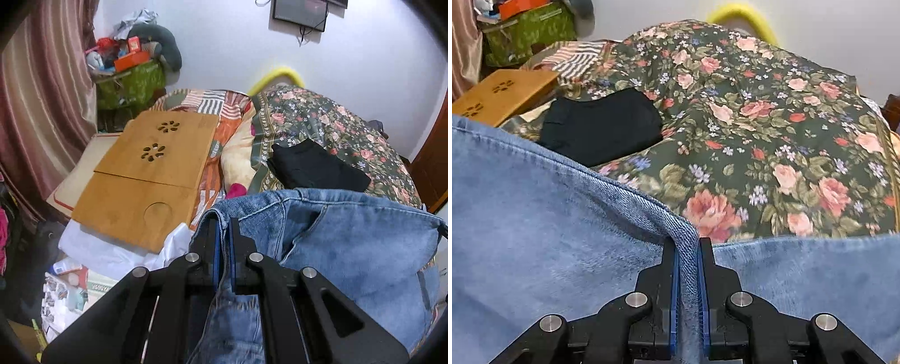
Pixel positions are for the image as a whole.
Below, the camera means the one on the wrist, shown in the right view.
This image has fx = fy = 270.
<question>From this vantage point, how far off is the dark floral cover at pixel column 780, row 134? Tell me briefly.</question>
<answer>Around 40.5 centimeters.</answer>
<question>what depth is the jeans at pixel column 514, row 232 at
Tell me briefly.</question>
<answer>Depth: 14.2 centimeters.</answer>
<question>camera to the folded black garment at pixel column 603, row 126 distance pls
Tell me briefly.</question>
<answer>About 45.1 centimeters.</answer>
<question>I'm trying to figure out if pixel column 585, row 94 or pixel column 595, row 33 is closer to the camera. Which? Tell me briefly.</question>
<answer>Looks like pixel column 585, row 94.</answer>
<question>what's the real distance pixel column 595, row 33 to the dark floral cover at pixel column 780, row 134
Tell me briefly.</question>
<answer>Roughly 153.7 centimeters.</answer>
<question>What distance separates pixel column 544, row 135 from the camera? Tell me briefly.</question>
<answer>Roughly 42.8 centimeters.</answer>
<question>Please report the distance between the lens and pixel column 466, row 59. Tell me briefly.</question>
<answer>114.0 centimeters or so.</answer>
